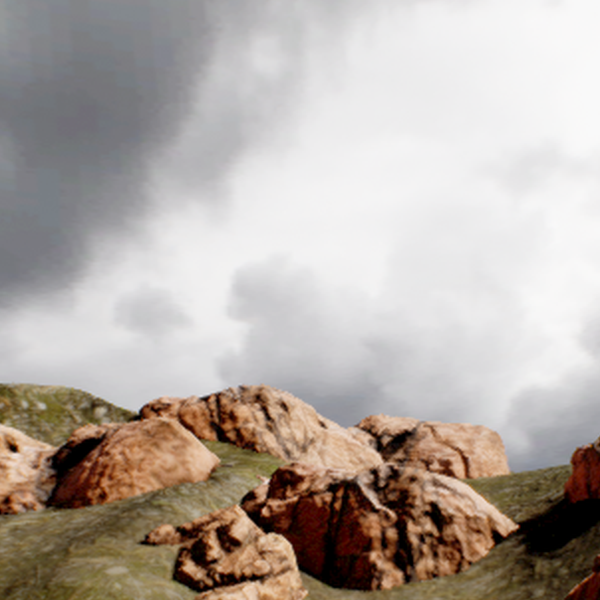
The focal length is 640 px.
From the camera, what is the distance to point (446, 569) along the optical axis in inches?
1034

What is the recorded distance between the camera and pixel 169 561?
950 inches

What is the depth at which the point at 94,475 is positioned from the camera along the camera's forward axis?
115 ft

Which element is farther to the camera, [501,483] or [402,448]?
[402,448]

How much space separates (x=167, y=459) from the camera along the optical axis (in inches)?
1429

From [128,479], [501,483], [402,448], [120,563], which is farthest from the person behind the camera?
[402,448]

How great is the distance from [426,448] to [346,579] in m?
39.2

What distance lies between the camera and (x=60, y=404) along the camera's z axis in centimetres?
6511

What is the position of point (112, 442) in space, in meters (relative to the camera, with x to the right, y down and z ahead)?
(-11.08, 8.86, 38.01)

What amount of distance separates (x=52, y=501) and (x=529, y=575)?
1071 inches

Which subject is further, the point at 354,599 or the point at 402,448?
the point at 402,448

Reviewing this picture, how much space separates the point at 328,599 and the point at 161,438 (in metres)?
16.0

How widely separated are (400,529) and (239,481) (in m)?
15.4

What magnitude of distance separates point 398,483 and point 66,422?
42.6 metres

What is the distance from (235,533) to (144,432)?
14.6 meters

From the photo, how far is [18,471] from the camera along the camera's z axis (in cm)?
3862

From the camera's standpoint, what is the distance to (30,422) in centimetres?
6043

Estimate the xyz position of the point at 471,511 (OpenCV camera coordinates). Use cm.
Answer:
(820, 1019, 2828)

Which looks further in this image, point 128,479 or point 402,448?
point 402,448

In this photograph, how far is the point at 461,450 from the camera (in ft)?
202

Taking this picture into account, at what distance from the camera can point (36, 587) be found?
21684 mm

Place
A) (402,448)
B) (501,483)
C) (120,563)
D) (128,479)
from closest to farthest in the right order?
1. (120,563)
2. (128,479)
3. (501,483)
4. (402,448)

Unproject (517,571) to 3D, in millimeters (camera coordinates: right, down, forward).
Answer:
(8774, 10993, 23353)
